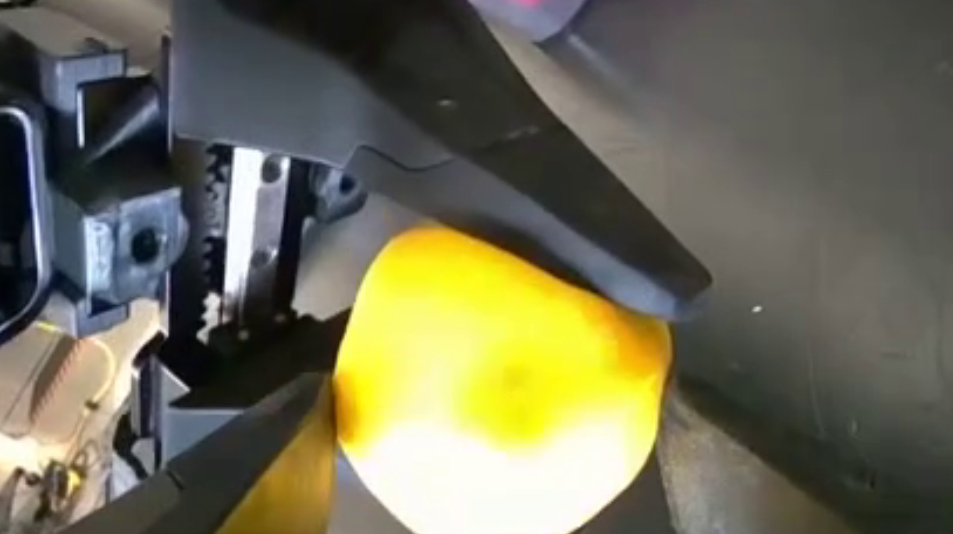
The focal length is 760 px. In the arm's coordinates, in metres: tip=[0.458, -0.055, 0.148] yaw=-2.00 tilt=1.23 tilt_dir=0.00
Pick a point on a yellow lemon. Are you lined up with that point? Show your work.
Yellow lemon: pixel (502, 371)
Spot straight below the gripper: (506, 413)
Offset right in the image ≈ 0.011 m
Offset up in the image ≈ -0.003 m
Image right, in the arm's axes = (cos(yaw), sin(yaw)) = (cos(-2.00), sin(-2.00)) = (-0.416, -0.909)
Image up, in the arm's axes = (-sin(yaw), cos(yaw)) = (0.909, -0.416)
Move = offset right * image right + offset up * image up = 0.011 * (-0.416, -0.909) + (-0.003) * (0.909, -0.416) = (-0.007, -0.009) m
Target = tip + move = (0.458, -0.055) + (-0.007, -0.009) = (0.451, -0.064) m
Distance to move = sqrt((-0.007)^2 + (-0.009)^2) = 0.011 m
Lined up (within 0.02 m)? 0.011 < 0.02, so yes
